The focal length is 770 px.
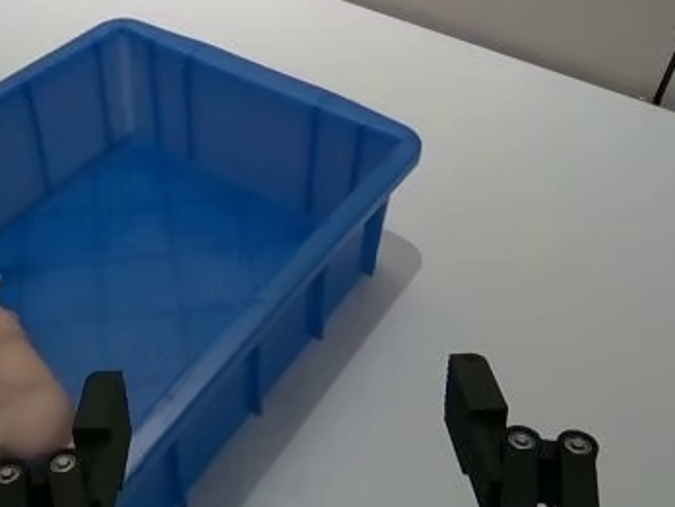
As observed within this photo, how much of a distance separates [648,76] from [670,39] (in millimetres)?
28

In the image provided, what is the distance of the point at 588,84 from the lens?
0.512 meters

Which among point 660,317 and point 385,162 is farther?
point 660,317

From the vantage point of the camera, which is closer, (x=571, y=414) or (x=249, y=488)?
(x=249, y=488)

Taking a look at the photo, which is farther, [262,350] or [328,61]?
[328,61]

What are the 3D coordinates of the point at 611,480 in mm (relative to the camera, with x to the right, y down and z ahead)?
(103, 86, 308)

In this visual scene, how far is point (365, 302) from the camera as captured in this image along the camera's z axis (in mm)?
357

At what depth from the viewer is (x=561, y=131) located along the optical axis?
1.542 ft

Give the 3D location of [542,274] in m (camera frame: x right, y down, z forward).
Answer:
(0.098, 0.010, 0.382)

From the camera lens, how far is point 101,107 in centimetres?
38.9

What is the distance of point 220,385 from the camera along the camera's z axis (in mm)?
247

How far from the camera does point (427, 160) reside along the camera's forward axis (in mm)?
438

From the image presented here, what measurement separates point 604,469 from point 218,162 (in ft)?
0.747

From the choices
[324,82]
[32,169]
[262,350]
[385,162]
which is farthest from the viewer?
[324,82]

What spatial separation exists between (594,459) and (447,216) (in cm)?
26.0

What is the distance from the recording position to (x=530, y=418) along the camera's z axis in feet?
1.061

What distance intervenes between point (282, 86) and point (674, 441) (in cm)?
22.2

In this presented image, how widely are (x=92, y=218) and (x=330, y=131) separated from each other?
12.7 cm

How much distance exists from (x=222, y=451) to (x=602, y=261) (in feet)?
0.698

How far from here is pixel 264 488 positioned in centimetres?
28.8

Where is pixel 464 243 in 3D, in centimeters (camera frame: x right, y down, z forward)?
(6.3, -0.6, 39.2)

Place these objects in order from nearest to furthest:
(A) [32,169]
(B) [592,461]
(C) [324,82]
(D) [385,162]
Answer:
(B) [592,461] < (D) [385,162] < (A) [32,169] < (C) [324,82]

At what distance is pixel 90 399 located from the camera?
0.159 meters
